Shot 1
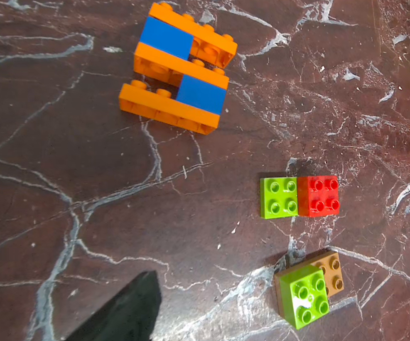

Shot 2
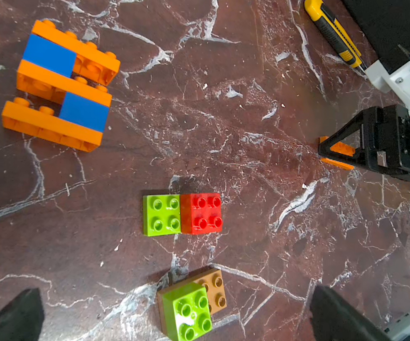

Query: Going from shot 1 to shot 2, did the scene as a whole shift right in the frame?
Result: No
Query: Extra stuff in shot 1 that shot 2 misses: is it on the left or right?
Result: Left
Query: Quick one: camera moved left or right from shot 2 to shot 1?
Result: Left
